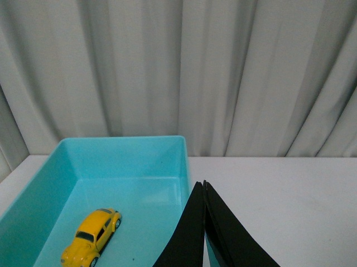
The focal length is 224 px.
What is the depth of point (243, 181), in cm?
48.3
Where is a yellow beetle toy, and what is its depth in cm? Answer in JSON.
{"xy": [92, 244], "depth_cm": 31.2}
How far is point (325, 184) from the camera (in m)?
0.479
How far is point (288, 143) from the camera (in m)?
0.537
